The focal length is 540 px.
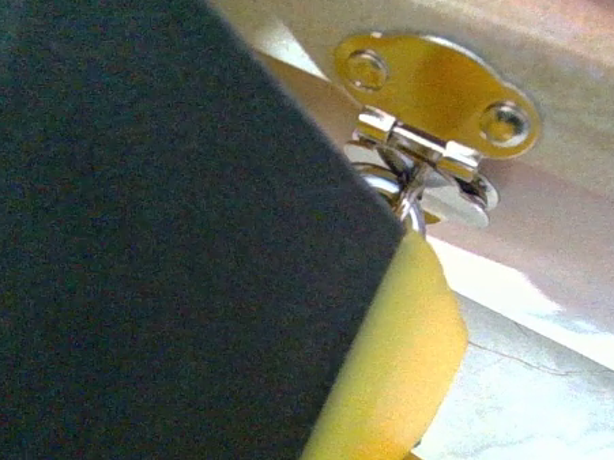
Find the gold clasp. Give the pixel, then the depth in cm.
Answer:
(437, 86), 7.3 cm

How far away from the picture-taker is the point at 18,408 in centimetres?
3.7

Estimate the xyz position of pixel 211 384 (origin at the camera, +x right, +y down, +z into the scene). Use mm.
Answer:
(-8, 13, 44)

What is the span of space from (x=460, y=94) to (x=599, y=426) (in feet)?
0.40

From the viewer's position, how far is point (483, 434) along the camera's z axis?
0.15 metres

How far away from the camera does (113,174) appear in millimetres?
37

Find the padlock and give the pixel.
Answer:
(410, 193)

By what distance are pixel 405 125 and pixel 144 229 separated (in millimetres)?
50

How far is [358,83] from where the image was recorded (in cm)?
7.9

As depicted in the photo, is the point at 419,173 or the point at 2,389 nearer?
the point at 2,389

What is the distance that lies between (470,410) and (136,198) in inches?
5.53

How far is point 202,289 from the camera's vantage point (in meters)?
0.04

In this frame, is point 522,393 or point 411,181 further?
point 522,393

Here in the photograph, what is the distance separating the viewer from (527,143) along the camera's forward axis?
0.07m

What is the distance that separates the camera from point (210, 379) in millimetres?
44

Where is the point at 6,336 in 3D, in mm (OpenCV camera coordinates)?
(-20, 7, 36)

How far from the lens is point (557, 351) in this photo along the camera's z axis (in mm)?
151

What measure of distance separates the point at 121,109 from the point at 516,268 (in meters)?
0.09

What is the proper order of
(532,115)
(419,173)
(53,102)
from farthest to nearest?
(419,173), (532,115), (53,102)
